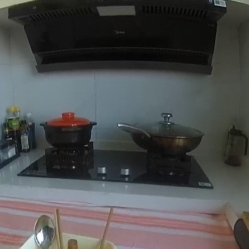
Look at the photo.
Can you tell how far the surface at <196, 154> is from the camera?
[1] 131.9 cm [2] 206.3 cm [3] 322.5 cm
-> [1] 131.9 cm
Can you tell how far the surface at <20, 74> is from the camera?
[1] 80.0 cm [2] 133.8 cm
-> [2] 133.8 cm
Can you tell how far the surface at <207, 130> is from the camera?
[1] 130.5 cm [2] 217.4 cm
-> [1] 130.5 cm
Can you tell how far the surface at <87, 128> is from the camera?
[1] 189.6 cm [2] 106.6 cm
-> [2] 106.6 cm
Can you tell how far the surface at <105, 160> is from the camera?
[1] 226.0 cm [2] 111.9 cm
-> [2] 111.9 cm
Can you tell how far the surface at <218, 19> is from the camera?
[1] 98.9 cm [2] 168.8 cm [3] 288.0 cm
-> [1] 98.9 cm
